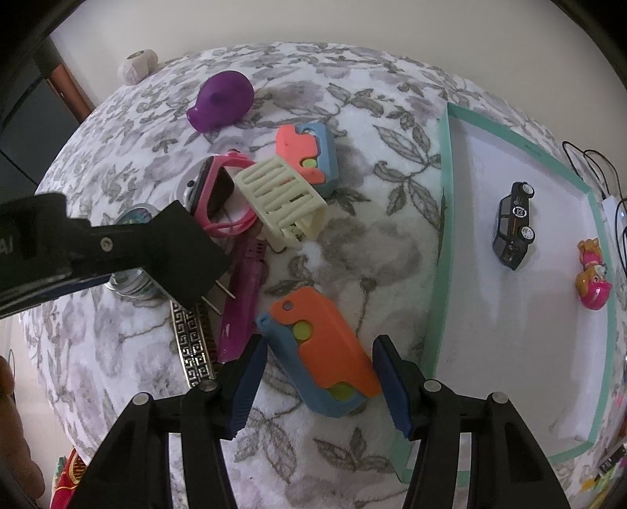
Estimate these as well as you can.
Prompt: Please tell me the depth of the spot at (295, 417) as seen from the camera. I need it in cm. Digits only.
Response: 12.3

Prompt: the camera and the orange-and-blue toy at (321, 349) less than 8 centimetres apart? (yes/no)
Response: no

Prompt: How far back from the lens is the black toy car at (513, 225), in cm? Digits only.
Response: 11.8

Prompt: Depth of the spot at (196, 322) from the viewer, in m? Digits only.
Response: 0.129

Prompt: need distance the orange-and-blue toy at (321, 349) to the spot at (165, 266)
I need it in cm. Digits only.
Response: 8.8

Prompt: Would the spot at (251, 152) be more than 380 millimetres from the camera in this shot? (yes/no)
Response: no

